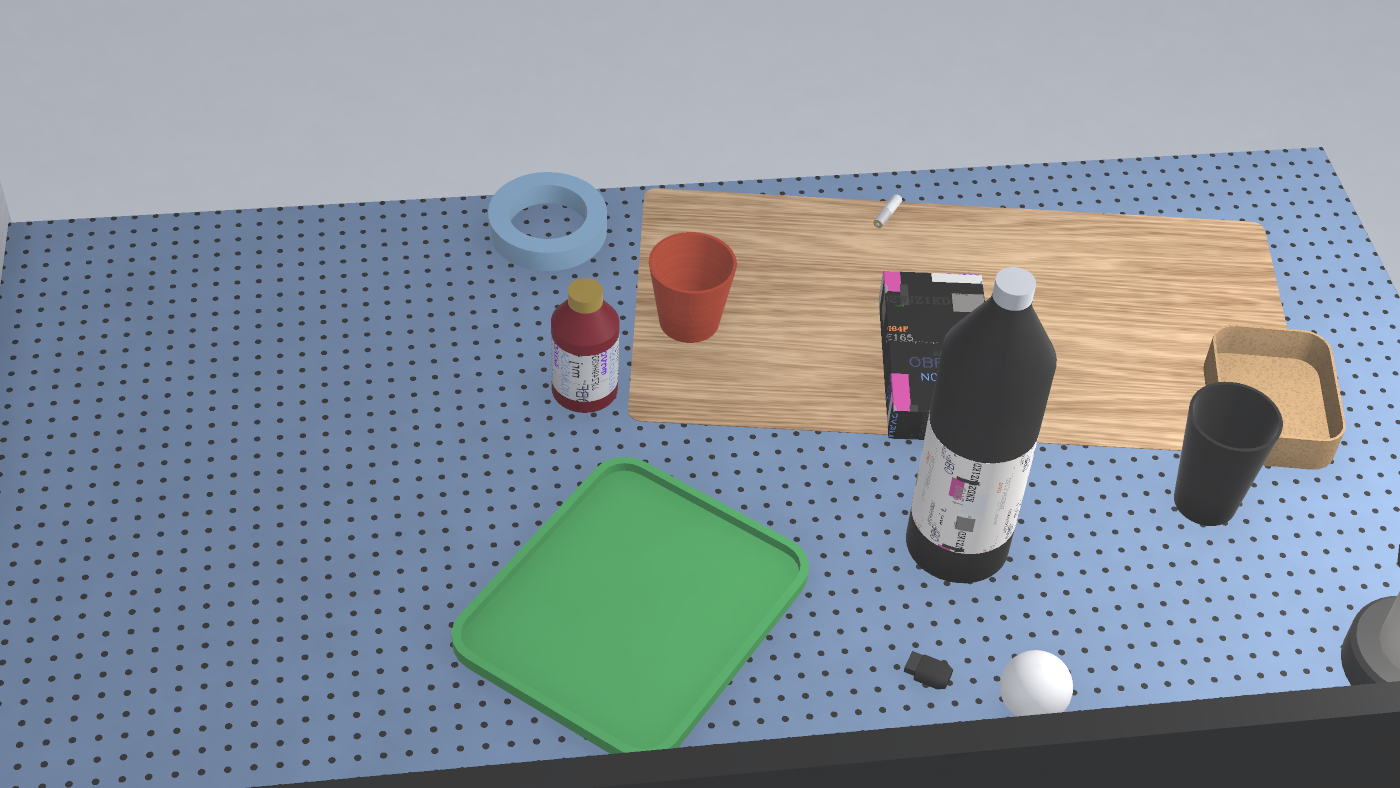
depth reading for the tray at (631, 608) - 1.67 meters
lens-to-plug at (928, 670) distance - 1.63 meters
the cup at (691, 284)–the plug at (928, 670) distance - 0.46 meters
real distance the spot at (704, 629) to the tray at (631, 608) - 0.06 meters
farther from lens, the cup at (691, 284) or the spot at (1021, 486) - the cup at (691, 284)
